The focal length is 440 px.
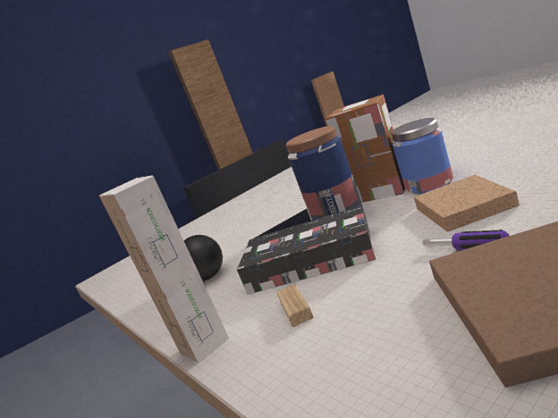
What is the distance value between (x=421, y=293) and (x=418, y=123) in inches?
13.23

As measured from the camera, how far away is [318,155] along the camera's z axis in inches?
24.98

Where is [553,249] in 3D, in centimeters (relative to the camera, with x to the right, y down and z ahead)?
(25.0, 3.7, 39.7)

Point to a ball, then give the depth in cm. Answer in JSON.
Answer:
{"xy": [205, 254], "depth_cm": 65.2}

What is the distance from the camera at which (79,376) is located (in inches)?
99.20

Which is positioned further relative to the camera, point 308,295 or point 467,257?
point 308,295

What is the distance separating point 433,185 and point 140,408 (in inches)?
73.38

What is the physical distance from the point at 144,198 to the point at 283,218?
1.390ft

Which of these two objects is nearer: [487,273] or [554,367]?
[554,367]

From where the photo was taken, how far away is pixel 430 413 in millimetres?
309

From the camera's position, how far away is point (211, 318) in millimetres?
487

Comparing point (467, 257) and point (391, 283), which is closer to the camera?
point (467, 257)

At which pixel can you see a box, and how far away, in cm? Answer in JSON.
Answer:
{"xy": [165, 266], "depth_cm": 45.3}

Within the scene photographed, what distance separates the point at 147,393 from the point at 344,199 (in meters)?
1.866

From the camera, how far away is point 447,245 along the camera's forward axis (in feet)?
1.647

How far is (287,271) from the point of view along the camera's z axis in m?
0.569

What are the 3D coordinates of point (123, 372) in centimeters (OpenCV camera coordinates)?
(-83.9, 88.8, 237.5)

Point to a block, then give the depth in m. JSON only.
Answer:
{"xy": [294, 305], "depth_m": 0.485}

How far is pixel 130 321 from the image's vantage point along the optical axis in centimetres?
64.5

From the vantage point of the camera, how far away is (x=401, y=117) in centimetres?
133.4
